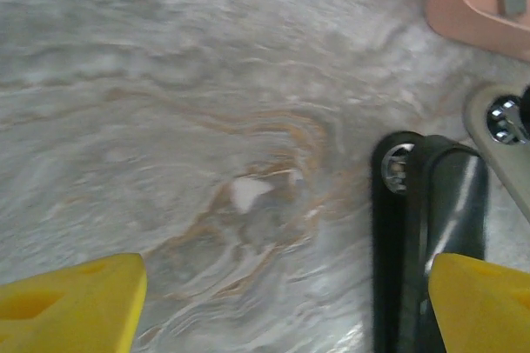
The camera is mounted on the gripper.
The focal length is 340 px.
[request] How far does the black stapler at (426, 231) sit from the gripper fingertips?
a: 14.9 centimeters b: 6.8 centimeters
[reply] b
[request] distance camera the grey metal bar at (513, 162)
a: 5.2 centimeters b: 10.0 centimeters c: 19.4 centimeters
[reply] c
[request] Is the grey metal bar at (513, 162) right of the gripper or left of it?
a: left b: right
[reply] b
